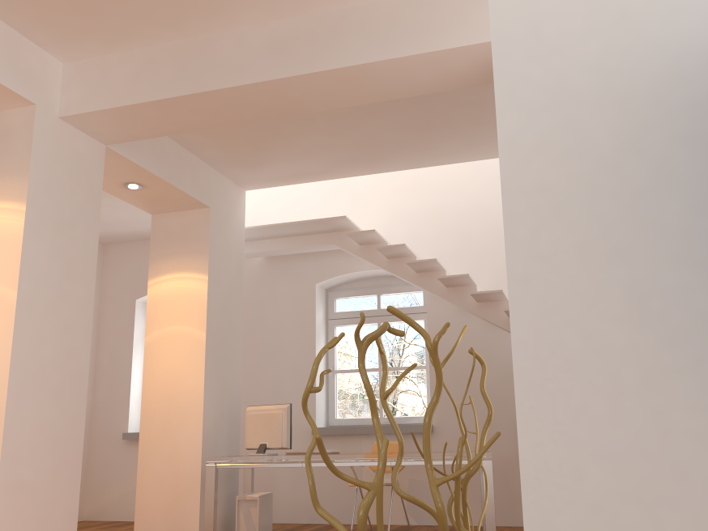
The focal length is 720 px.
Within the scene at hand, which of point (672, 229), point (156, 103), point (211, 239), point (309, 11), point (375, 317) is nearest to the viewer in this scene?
point (672, 229)

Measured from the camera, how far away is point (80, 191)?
16.4ft

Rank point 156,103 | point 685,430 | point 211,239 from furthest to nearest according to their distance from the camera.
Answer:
point 211,239, point 156,103, point 685,430

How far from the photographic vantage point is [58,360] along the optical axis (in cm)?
466

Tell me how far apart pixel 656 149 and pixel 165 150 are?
541 cm

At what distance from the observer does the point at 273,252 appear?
791cm

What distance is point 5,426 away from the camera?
4201 mm

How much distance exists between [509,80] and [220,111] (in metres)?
3.78

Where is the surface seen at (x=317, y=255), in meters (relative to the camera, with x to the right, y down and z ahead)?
(-0.42, -0.12, 8.39)

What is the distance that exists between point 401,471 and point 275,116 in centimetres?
427

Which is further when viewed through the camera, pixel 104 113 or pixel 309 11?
pixel 104 113

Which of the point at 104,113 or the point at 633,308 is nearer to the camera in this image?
the point at 633,308

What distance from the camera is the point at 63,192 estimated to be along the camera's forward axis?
191 inches

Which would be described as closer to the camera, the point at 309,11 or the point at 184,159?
the point at 309,11

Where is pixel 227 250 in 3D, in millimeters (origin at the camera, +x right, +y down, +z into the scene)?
(-1223, -145, 6970)

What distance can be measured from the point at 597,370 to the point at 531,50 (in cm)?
57

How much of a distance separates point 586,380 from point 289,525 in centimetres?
703

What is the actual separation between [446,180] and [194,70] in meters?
4.08

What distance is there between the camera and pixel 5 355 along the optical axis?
430 cm

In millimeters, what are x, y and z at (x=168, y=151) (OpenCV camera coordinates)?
(-1568, -965, 6131)

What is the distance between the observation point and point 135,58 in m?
4.76

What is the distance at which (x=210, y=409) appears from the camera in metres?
6.40

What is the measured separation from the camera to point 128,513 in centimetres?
843
